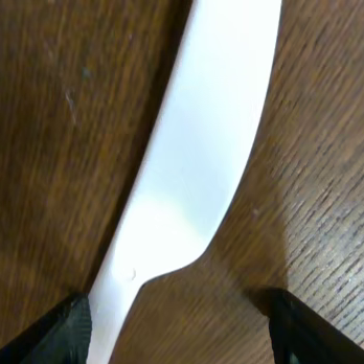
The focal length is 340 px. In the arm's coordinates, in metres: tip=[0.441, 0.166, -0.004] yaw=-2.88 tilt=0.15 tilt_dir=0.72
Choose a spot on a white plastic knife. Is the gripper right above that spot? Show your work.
White plastic knife: at (193, 179)
Where the gripper would land: (181, 297)
Gap right in the image ≈ 0.002 m
Gap up in the image ≈ 0.039 m
Image right, in the arm's axes = (cos(yaw), sin(yaw)) = (cos(-2.88), sin(-2.88)) = (-0.966, -0.259)
Image up, in the arm's axes = (-sin(yaw), cos(yaw)) = (0.259, -0.966)
Move = gap right · image right + gap up · image up = 0.002 · (-0.966, -0.259) + 0.039 · (0.259, -0.966) = (0.008, -0.038) m
New position = tip + move = (0.441, 0.166) + (0.008, -0.038) = (0.449, 0.128) m
Distance to move = √(0.008² + (-0.038)²) = 0.039 m
Lined up (within 0.02 m)? 0.039 ≥ 0.02, so no
